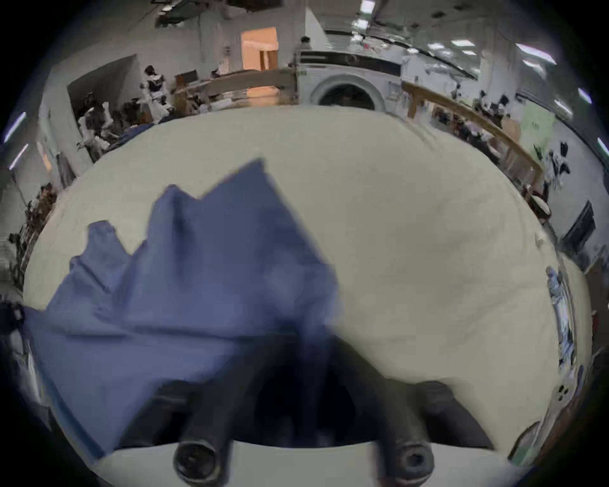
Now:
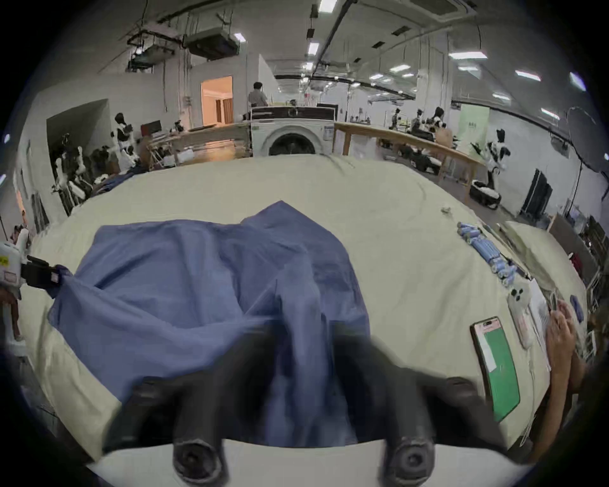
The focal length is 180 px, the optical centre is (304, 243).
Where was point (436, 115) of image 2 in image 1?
[500, 102]
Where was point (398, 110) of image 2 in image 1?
[458, 86]
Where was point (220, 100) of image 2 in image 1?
[264, 51]
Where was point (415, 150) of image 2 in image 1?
[474, 134]
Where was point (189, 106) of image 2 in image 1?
[228, 56]
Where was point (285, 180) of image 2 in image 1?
[347, 140]
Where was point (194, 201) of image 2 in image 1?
[198, 162]
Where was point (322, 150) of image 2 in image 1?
[384, 110]
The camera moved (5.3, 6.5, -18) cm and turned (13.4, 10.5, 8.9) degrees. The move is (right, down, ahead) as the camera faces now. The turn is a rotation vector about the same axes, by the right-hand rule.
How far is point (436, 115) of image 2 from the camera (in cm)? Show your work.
In image 1: (500, 102)
Lens distortion: too large to triangulate
Depth by eye ≈ 250.4 cm
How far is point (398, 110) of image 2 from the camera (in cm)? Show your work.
In image 1: (458, 86)
Lens distortion: too large to triangulate
Depth by eye ≈ 449.8 cm
